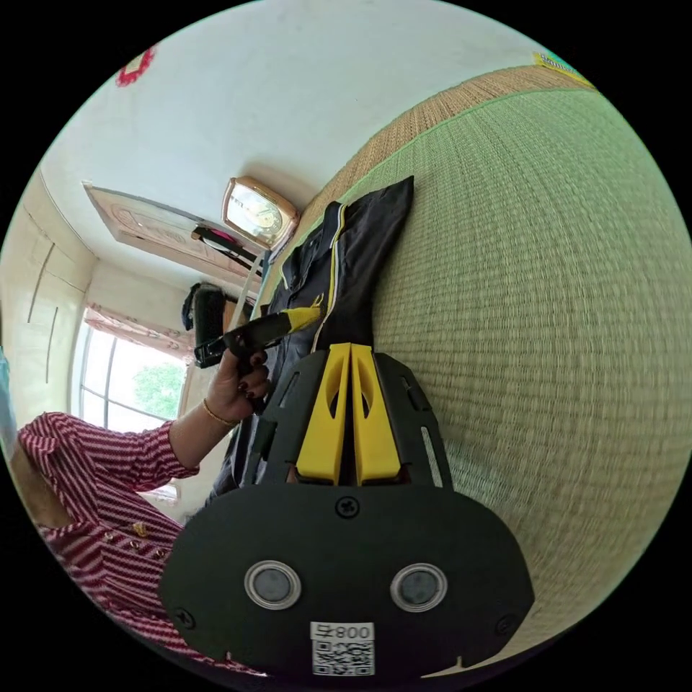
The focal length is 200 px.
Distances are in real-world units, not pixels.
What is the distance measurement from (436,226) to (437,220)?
1.0cm

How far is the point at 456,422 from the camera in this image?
0.441 feet

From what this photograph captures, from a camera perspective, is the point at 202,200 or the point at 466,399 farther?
the point at 202,200

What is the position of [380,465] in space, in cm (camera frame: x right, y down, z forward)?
(1.0, 3.8, 6.1)

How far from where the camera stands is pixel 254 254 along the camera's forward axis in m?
1.40

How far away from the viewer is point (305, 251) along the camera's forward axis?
0.57m

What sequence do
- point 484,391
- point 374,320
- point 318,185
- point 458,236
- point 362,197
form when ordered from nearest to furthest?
1. point 484,391
2. point 458,236
3. point 374,320
4. point 362,197
5. point 318,185

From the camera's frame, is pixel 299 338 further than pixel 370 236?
Yes

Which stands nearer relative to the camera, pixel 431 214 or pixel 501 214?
pixel 501 214

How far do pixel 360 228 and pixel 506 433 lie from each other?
35.4 centimetres

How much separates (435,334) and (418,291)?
0.06 meters

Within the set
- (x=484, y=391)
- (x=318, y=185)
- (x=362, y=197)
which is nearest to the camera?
(x=484, y=391)

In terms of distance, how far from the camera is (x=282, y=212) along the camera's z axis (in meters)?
0.93

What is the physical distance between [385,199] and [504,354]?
0.30 m

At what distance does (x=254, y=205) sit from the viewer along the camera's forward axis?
919mm

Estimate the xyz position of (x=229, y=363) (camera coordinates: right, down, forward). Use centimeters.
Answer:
(-14.4, 1.4, 21.8)

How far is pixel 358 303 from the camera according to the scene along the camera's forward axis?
25.4 cm

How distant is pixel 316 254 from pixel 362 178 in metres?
0.27

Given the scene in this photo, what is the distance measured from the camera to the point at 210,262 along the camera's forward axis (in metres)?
2.03

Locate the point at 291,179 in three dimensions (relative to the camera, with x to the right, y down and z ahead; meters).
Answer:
(-0.292, -0.870, 0.778)

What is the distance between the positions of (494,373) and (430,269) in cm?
12.9

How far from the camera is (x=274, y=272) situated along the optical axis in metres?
1.03

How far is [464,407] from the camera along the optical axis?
133 millimetres
